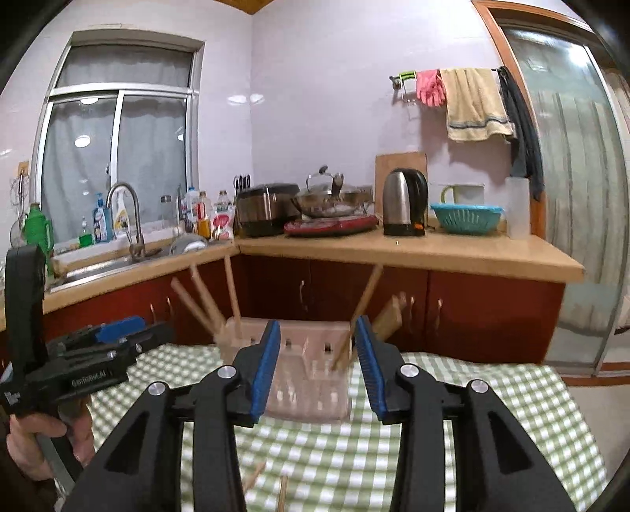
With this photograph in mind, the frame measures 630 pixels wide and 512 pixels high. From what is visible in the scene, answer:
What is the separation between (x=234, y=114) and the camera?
4.700 feet

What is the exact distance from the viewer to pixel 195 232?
1.189 metres

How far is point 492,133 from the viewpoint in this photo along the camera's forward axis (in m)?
0.649

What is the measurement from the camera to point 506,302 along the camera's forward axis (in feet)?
1.399

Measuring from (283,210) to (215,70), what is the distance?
1.319 metres

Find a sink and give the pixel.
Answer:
(98, 268)

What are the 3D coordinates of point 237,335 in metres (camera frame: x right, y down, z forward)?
(-0.120, 0.105, 0.341)

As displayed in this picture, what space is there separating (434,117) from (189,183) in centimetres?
147.3

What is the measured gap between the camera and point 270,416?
0.319m

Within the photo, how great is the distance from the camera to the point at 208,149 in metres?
1.333

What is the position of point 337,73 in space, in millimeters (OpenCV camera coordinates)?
(118, -1100, 1060)

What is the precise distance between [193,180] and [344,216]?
1057 mm

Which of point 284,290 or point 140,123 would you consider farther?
point 140,123

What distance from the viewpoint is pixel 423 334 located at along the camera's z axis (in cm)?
57.8

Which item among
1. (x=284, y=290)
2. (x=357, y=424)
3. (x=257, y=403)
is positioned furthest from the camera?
(x=284, y=290)

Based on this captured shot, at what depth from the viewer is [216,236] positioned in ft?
3.780

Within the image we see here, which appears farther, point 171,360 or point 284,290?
point 284,290

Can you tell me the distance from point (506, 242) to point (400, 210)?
368mm
